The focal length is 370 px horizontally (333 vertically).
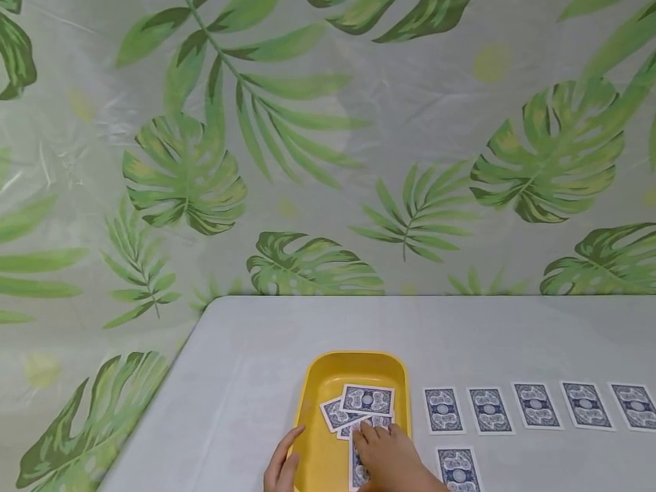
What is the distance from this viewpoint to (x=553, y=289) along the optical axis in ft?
2.48

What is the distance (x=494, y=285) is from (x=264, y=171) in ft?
1.74

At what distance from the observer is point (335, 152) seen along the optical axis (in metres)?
0.61

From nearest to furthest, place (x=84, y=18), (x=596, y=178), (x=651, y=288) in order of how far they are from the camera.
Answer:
(x=84, y=18)
(x=596, y=178)
(x=651, y=288)

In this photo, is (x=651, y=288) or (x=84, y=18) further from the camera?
(x=651, y=288)

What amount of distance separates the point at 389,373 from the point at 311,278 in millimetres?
292

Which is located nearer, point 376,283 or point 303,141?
point 303,141

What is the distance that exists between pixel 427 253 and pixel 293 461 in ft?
1.50

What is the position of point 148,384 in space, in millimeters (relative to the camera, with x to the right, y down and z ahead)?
(-306, 263, 647)

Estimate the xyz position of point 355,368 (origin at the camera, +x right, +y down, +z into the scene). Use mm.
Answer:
(45, 226, 616)

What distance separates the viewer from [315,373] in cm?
62.3

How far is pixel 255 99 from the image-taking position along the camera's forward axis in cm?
60.4

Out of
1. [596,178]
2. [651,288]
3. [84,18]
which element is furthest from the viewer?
[651,288]

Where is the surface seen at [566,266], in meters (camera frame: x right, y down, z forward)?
(0.465, 0.044, 0.709)

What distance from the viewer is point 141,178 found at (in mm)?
670

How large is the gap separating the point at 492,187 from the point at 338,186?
26.2cm

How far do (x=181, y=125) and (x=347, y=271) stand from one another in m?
0.43

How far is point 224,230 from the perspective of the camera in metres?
0.77

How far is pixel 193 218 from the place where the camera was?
0.74 meters

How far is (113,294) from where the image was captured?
55.1cm

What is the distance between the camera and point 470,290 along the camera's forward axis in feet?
2.60

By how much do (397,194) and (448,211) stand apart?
10.2 cm
